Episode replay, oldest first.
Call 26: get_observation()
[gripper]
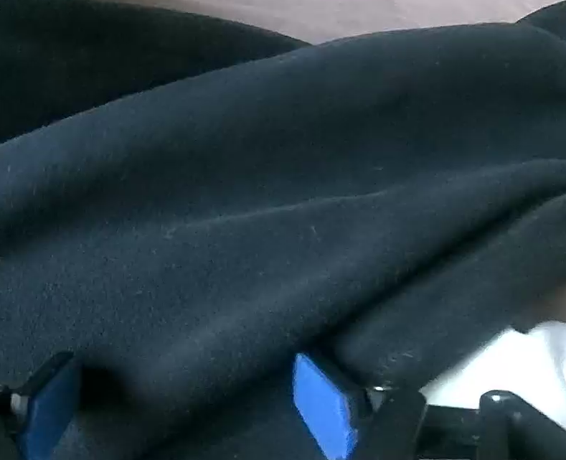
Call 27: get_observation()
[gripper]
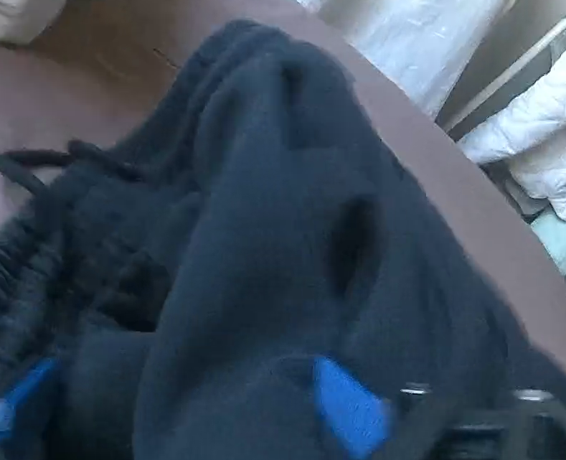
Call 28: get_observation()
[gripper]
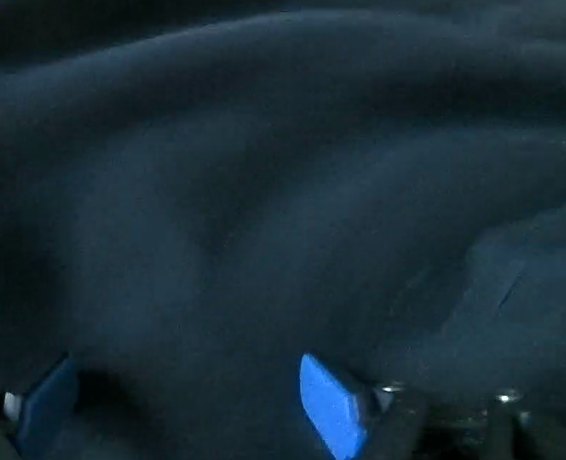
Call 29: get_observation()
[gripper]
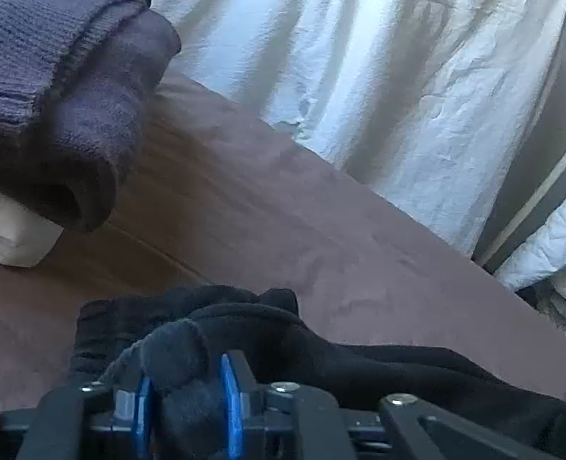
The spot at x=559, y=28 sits 101.3 centimetres from the camera.
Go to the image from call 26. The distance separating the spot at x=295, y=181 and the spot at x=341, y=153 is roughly 1.9 centimetres.
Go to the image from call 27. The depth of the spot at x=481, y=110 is 133.7 centimetres.
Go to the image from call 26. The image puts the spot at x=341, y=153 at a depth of 17.4 centimetres.
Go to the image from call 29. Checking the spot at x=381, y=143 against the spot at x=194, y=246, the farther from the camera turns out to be the spot at x=381, y=143.
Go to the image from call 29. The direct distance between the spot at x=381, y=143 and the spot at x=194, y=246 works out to 67.6 centimetres.
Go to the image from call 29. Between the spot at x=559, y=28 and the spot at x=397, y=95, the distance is 44.9 centimetres.
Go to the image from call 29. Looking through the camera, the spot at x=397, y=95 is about 97.7 centimetres away.
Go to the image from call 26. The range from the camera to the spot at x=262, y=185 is 16.3 centimetres.
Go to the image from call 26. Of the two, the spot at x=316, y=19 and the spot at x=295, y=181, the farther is the spot at x=316, y=19.
